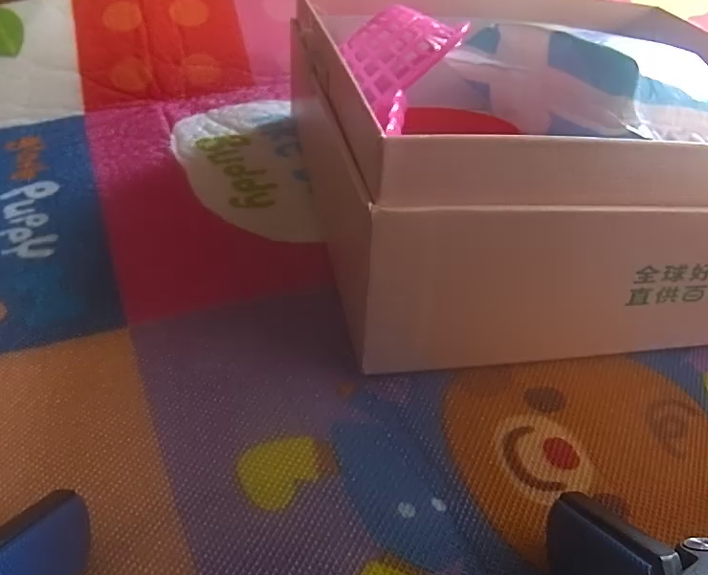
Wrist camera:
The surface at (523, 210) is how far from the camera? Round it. 17 centimeters
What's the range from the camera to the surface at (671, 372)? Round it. 20 centimeters
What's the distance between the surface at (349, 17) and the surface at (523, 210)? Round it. 19 centimeters
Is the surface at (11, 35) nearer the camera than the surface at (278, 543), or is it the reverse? The surface at (278, 543)
